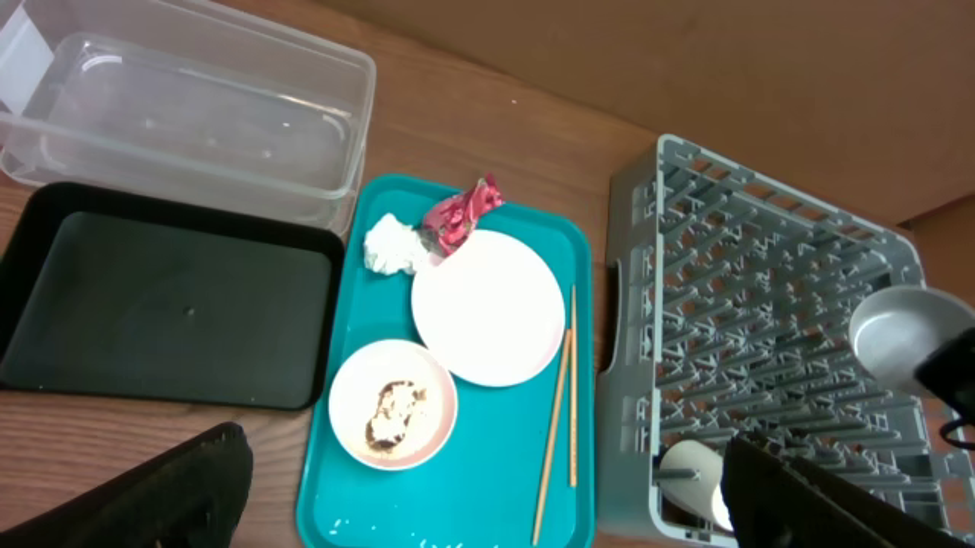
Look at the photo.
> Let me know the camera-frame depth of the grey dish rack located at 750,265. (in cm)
74.3 centimetres.
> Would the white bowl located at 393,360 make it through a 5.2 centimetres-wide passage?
No.
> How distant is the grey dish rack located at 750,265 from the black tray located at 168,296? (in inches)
29.7 inches.
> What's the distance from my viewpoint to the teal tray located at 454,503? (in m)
0.493 metres.
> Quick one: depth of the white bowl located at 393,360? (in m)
0.492 metres.
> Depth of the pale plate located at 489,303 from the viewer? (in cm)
58.7 centimetres.
